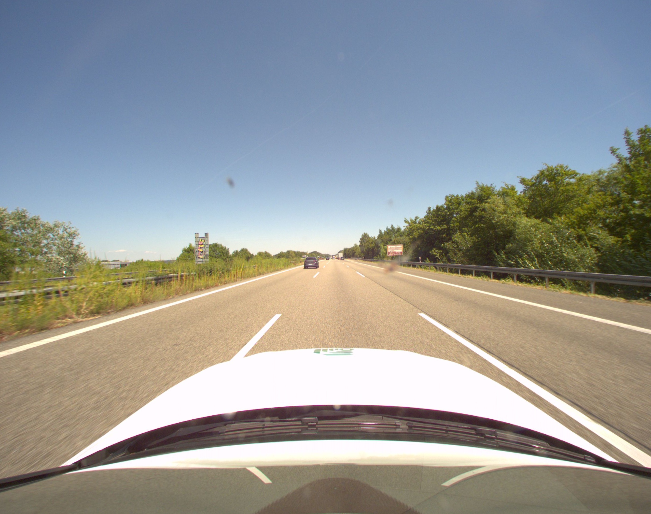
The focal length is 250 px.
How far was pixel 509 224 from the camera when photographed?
17479mm

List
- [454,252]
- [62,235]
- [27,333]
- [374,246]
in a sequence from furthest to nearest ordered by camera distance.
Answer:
1. [374,246]
2. [62,235]
3. [454,252]
4. [27,333]

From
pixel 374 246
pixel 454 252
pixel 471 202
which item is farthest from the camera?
pixel 374 246

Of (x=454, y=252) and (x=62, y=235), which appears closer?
(x=454, y=252)

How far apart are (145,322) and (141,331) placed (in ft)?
2.83

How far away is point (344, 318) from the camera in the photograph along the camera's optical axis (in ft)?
19.9

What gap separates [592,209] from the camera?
1489cm

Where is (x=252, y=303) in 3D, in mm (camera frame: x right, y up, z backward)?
(-2409, -1523, -8274)

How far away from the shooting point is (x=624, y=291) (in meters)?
10.3

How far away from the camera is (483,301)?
783 cm

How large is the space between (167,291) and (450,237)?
30544mm

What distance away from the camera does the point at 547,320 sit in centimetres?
547

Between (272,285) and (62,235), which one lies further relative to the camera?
(62,235)

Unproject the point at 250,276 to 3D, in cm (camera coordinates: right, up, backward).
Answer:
(-587, -152, -1963)

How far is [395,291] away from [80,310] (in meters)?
10.1

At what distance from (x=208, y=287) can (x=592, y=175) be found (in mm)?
28173

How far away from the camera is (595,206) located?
14705mm

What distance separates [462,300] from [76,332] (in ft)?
32.9

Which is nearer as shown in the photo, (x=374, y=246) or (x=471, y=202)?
(x=471, y=202)

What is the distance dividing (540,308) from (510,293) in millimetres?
2767

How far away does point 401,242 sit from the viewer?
5100 cm

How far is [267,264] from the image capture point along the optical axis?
2735 centimetres

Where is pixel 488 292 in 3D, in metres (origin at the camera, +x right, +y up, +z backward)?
(6.42, -1.39, -9.60)
